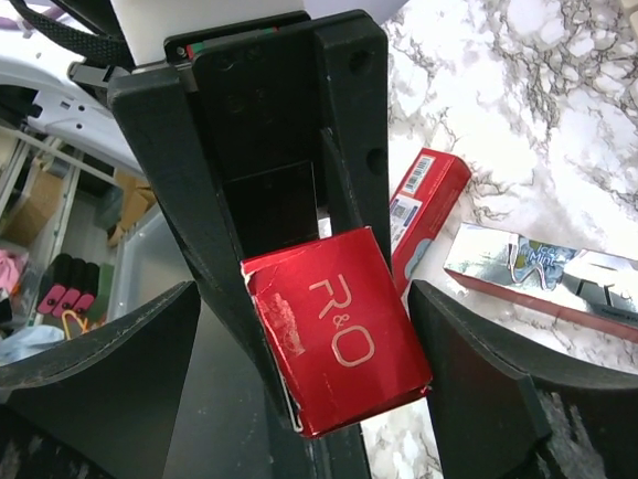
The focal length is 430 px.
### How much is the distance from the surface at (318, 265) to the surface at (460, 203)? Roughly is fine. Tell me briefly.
roughly 36 cm

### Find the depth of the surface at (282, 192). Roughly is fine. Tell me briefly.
It's about 18 cm away.

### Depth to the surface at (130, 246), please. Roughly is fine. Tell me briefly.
Roughly 102 cm from the viewpoint.

